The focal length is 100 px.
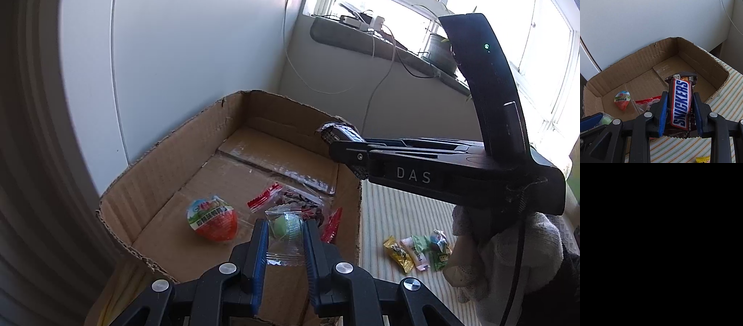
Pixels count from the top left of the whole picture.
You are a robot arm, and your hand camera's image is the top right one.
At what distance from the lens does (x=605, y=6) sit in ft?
0.428

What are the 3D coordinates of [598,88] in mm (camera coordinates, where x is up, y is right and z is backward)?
(-20, -151, -214)

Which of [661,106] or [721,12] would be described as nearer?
[661,106]

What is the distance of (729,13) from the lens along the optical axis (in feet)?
1.122

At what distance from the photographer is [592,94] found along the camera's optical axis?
0.206 metres

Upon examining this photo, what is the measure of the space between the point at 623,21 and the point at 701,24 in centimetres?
25.7

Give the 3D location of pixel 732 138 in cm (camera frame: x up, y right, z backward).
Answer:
(-11.6, 12.7, -14.4)

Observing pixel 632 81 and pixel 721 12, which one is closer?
pixel 632 81

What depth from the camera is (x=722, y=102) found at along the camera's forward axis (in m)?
0.179

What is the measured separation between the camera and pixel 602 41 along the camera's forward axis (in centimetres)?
17.2

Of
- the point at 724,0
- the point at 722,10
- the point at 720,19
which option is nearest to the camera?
the point at 724,0

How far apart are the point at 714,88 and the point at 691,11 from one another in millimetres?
224

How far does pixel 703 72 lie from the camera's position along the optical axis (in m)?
0.213

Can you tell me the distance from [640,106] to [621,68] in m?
0.093

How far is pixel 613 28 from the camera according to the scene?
0.555 feet

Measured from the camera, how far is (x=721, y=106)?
0.176 metres

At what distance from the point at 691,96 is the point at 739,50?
55.5 centimetres
